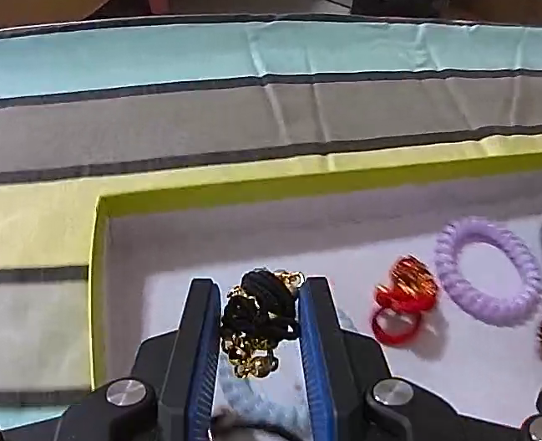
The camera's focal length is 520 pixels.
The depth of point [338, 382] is 8.7 centimetres.
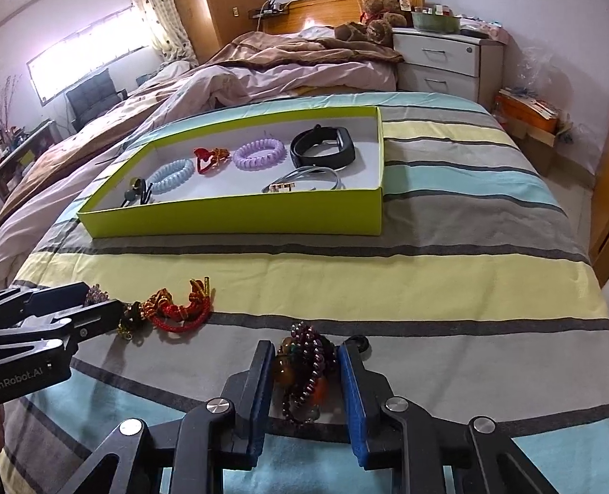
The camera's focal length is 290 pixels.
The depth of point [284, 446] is 9.8 centimetres.
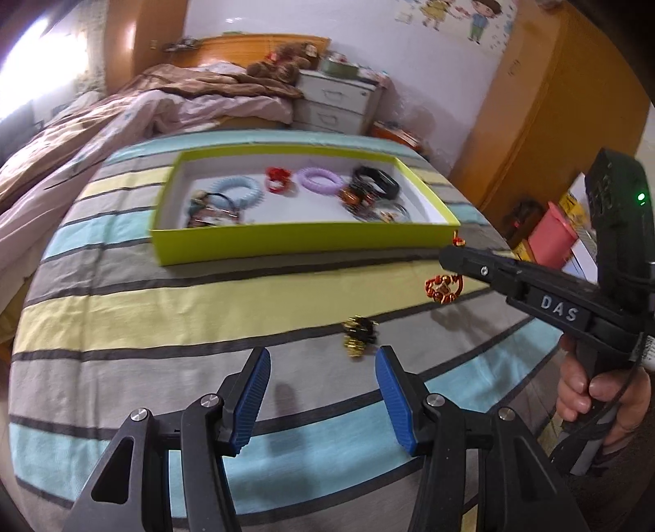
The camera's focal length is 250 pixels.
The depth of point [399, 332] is 17.4 centimetres.
